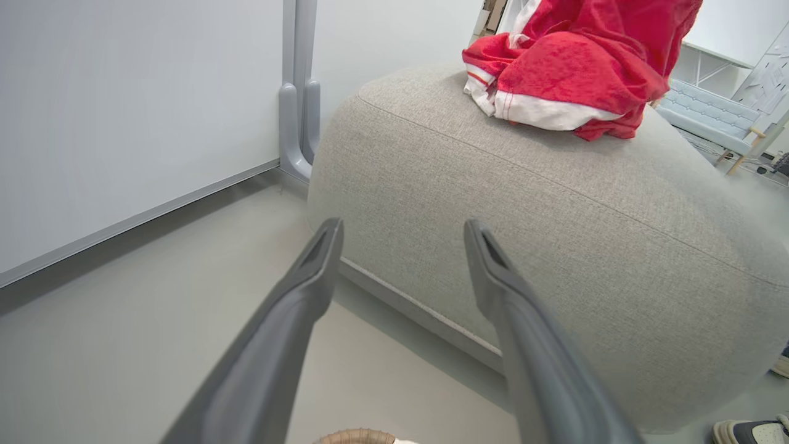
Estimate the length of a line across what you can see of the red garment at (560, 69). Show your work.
True span ≈ 21.4 cm
Endpoints: (468, 69), (671, 69)
Span in pixels = 671 - 468 = 203 px
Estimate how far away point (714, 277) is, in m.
0.255
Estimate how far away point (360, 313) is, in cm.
49.8
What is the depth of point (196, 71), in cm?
42.8
